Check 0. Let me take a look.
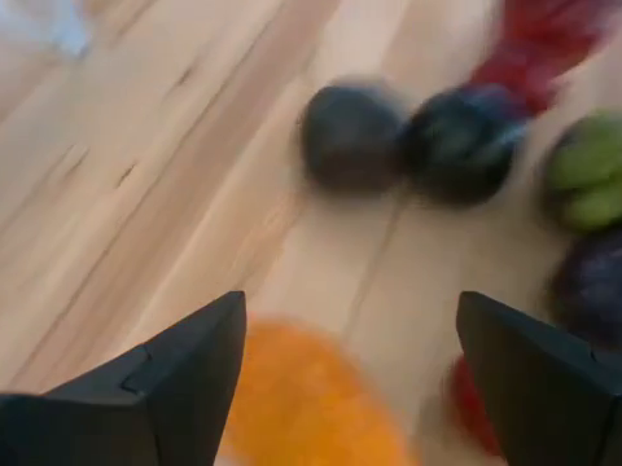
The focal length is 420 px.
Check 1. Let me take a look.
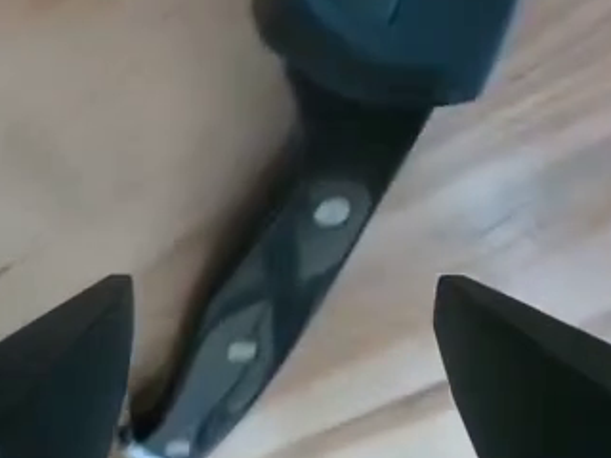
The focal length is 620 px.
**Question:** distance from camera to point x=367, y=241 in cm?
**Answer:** 13.6

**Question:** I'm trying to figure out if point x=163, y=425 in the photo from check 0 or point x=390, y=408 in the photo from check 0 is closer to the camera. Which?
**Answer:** point x=163, y=425 in the photo from check 0

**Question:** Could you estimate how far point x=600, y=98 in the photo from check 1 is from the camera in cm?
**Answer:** 12.2

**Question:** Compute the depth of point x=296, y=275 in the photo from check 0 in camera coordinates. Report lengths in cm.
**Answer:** 20.7

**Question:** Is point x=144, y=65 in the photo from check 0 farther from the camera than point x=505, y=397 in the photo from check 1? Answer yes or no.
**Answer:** Yes

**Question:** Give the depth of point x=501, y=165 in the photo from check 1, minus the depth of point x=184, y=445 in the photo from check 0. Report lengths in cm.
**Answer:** 6.0

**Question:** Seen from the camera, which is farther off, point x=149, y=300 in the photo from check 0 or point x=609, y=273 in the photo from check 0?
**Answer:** point x=149, y=300 in the photo from check 0

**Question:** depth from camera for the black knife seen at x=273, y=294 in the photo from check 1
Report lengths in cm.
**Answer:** 12.4

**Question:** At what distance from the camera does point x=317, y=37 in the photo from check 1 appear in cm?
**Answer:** 8.7

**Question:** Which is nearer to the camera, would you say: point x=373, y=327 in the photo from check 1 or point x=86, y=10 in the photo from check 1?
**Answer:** point x=86, y=10 in the photo from check 1

